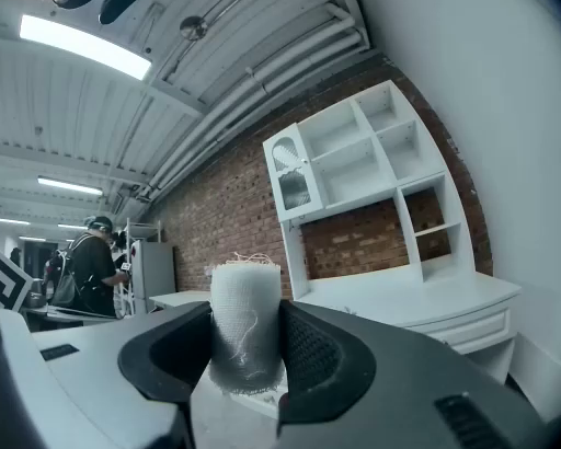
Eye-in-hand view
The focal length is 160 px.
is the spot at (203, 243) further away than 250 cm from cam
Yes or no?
no
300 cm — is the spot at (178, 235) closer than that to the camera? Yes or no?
yes
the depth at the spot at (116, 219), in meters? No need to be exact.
approximately 3.08 m
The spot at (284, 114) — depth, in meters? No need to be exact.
approximately 1.52 m
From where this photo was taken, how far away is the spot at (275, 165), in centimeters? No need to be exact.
approximately 113 cm
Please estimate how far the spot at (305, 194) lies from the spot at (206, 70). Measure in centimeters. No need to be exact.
approximately 164 cm
